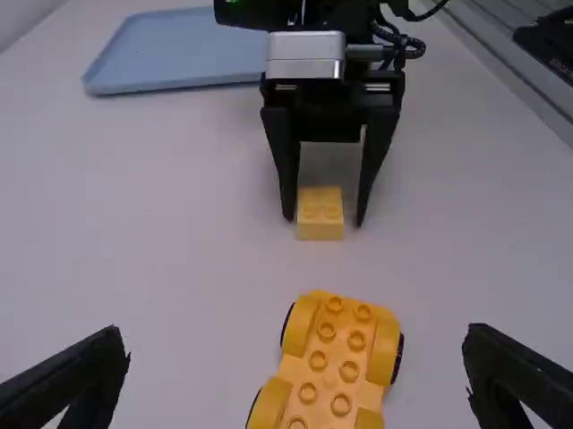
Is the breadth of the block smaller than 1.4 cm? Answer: no
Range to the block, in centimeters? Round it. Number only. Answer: 25
